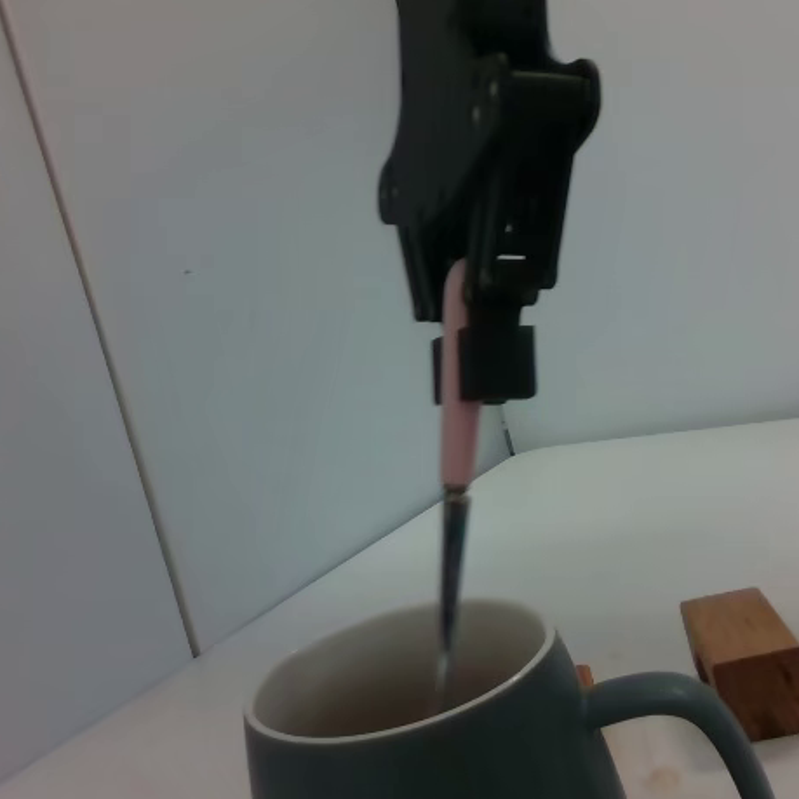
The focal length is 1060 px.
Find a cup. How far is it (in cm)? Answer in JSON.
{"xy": [308, 754], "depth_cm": 21.5}
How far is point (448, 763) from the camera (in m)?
0.20
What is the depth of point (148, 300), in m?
0.58
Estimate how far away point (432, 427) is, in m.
0.77
